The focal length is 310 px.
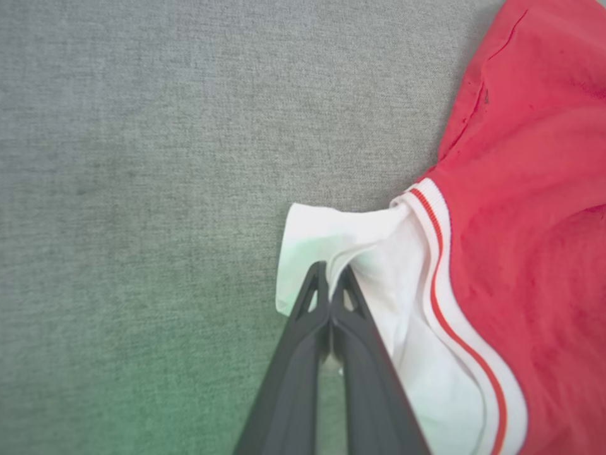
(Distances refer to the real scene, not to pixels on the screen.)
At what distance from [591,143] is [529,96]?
4.9 centimetres

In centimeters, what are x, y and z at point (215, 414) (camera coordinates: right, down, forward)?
(-2.9, 6.3, 10.8)

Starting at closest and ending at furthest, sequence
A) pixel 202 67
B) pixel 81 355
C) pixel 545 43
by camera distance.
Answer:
1. pixel 81 355
2. pixel 202 67
3. pixel 545 43

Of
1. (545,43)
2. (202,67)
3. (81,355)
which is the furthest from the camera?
(545,43)

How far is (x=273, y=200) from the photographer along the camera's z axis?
0.124m

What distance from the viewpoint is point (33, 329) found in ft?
0.340

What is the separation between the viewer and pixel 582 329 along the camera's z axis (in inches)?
5.40

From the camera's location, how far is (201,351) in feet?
0.364

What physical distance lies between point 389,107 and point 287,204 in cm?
7.0

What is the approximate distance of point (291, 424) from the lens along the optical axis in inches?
2.13

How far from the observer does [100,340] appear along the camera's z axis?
106mm

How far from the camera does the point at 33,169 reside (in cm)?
11.2

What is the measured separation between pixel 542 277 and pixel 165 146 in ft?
0.594

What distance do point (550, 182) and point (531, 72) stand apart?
0.068 m

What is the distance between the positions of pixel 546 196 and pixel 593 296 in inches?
2.31

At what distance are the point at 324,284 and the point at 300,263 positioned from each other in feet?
0.103

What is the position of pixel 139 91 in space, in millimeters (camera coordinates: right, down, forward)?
(-64, -53, 125)

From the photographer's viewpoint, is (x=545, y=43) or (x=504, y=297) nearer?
(x=504, y=297)

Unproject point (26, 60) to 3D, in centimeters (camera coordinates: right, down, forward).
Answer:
(-10.7, -6.4, 12.2)

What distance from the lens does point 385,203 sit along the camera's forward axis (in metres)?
0.132

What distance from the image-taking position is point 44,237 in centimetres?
10.9

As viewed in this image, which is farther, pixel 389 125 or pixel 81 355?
pixel 389 125

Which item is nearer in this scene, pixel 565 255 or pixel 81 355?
pixel 81 355
